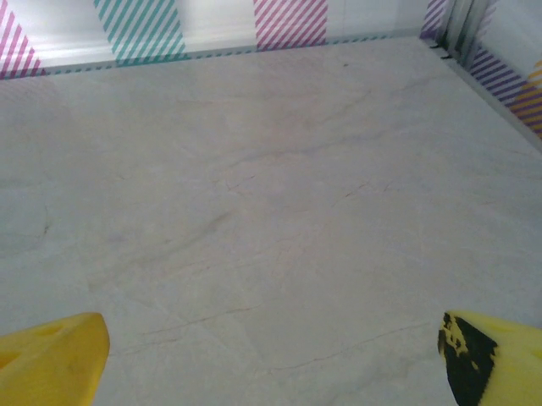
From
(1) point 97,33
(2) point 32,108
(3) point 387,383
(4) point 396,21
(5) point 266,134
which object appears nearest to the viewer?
(3) point 387,383

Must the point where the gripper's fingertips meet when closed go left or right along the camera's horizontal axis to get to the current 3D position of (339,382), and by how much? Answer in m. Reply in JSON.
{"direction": "right", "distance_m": 0.032}

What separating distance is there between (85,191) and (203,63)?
0.213 m

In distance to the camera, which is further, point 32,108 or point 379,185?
point 32,108

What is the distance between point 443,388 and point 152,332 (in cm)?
14.3

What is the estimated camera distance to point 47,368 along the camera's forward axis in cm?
7.0

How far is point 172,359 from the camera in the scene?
164 millimetres

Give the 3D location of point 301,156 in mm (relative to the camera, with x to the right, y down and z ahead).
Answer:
(27, -38, 262)

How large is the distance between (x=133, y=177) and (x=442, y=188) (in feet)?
0.746

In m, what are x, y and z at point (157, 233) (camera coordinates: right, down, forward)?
(-0.071, 0.019, 0.217)

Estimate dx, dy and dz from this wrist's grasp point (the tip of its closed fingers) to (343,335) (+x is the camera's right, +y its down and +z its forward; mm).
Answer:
(37, 31, 75)

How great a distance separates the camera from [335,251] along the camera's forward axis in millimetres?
202

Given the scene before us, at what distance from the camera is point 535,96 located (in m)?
0.338

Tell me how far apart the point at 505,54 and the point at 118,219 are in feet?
1.428

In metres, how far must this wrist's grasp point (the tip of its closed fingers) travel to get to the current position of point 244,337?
0.085

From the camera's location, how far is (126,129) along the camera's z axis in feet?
0.980

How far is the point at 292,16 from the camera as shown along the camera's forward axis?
396 millimetres

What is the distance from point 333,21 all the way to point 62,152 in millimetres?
337

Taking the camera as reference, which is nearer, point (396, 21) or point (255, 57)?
point (255, 57)

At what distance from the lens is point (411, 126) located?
11.04 inches

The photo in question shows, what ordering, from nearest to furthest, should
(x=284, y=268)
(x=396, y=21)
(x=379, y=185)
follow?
(x=284, y=268)
(x=379, y=185)
(x=396, y=21)

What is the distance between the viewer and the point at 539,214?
0.696ft

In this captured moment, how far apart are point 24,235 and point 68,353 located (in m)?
0.186

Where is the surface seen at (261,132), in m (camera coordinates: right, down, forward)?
(-0.005, -0.062, 0.285)

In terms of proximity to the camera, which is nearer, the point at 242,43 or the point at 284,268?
the point at 284,268

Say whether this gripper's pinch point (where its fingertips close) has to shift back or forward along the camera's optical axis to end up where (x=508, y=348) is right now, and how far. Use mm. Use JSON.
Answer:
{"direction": "back", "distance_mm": 24}

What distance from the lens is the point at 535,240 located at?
0.199 m
